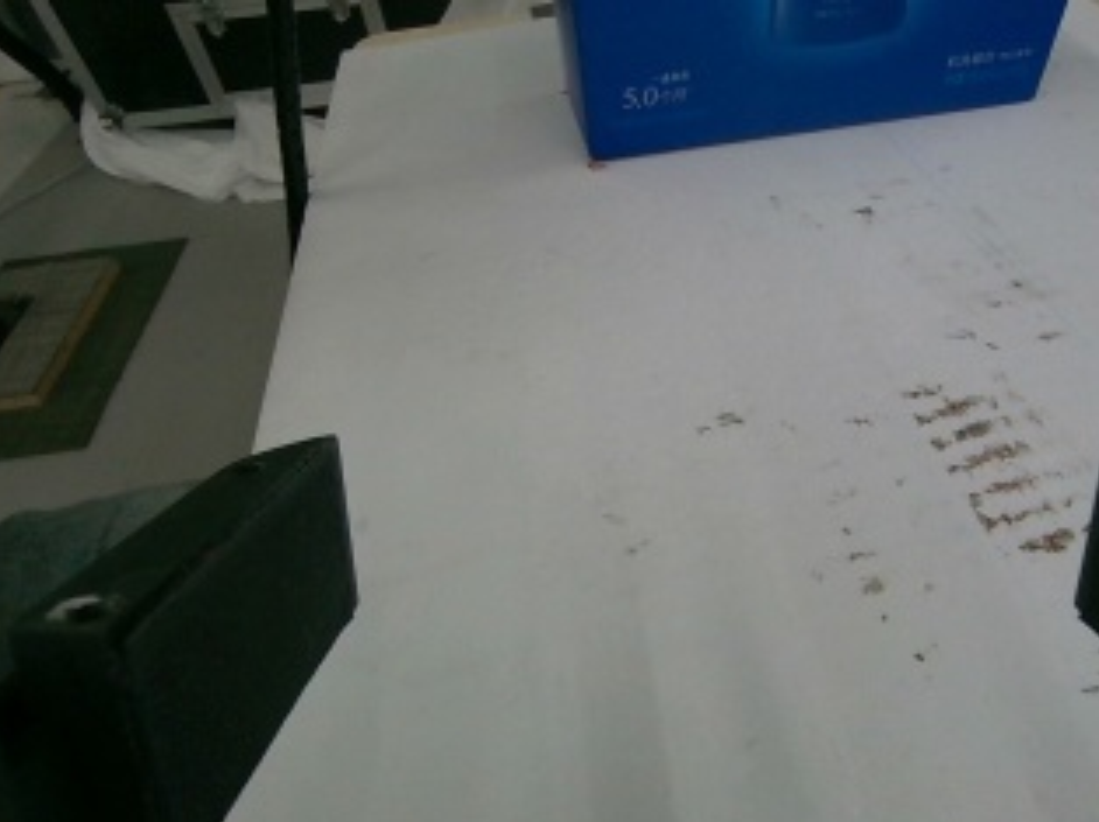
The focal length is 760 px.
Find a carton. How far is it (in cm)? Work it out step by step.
Location: (810, 61)
Opposite edges: (568, 80), (1041, 80)
Size in pixels = 1041 - 568 = 473 px
Actual size ≈ 24.9 cm
Depth = focal length * actual size / size in pixels = 760 * 24.9 / 473 = 40.0 cm
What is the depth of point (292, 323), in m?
0.311
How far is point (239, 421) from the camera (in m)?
1.202
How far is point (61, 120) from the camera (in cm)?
205.3
